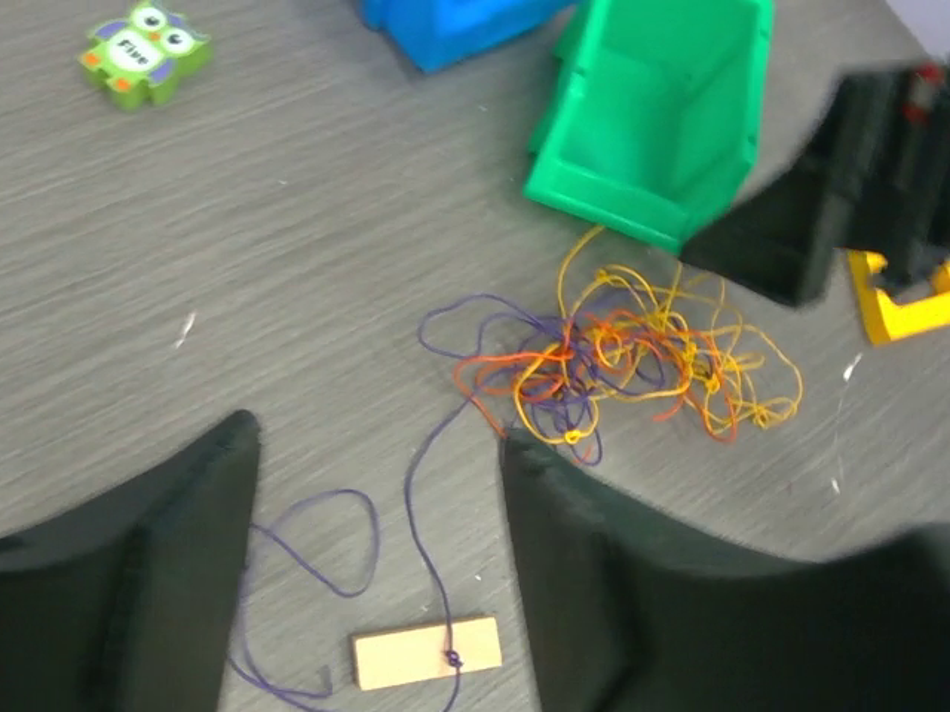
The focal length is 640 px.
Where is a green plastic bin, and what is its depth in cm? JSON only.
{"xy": [643, 144], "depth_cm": 46.8}
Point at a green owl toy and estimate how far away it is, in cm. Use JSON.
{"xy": [149, 51], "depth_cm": 39.3}
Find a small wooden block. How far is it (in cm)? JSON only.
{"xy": [398, 659], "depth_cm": 32.2}
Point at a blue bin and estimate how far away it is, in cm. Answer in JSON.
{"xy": [441, 30], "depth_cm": 39.6}
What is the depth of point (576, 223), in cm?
43.8
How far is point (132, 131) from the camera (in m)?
0.396
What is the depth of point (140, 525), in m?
0.082
